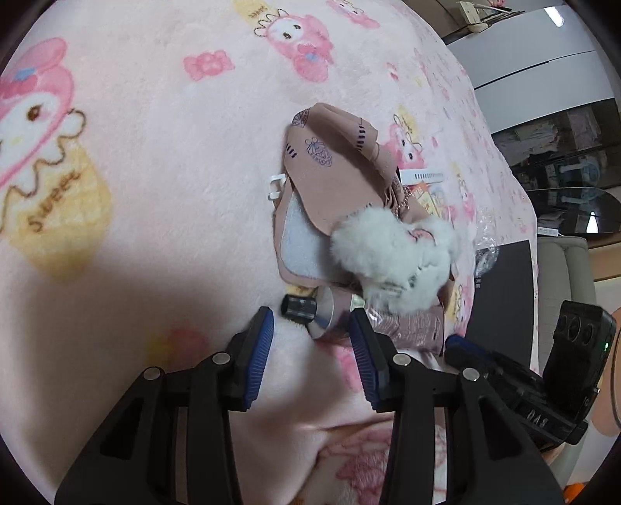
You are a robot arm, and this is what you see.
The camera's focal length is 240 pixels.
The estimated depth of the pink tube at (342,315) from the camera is 0.113 m.
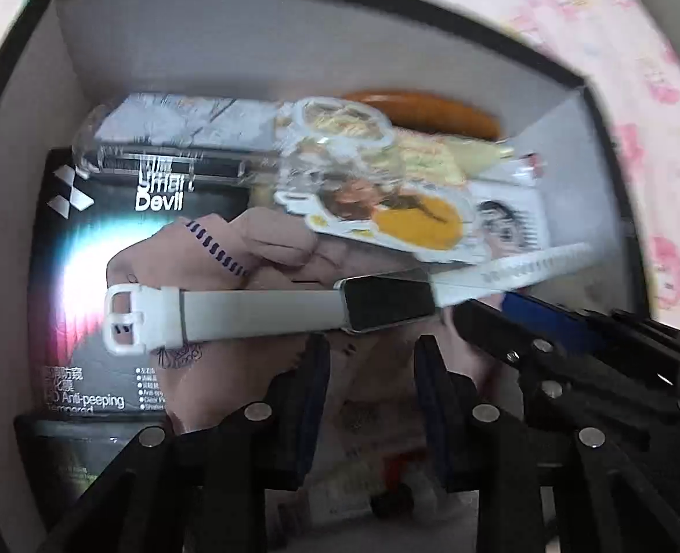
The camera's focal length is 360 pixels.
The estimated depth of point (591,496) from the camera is 0.048 m.
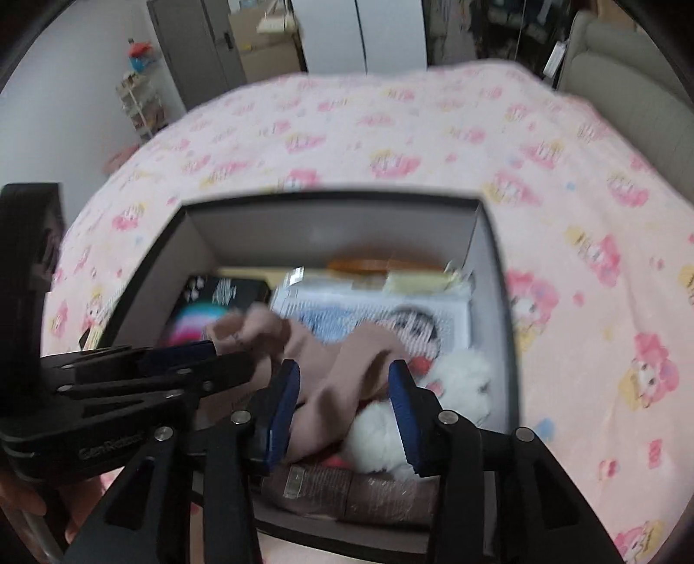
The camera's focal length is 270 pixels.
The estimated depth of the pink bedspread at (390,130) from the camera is 0.455 m.
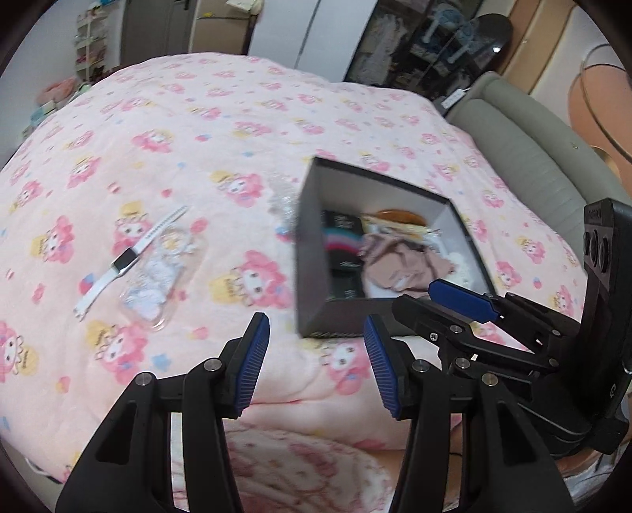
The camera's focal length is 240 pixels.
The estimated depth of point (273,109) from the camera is 0.608 m.
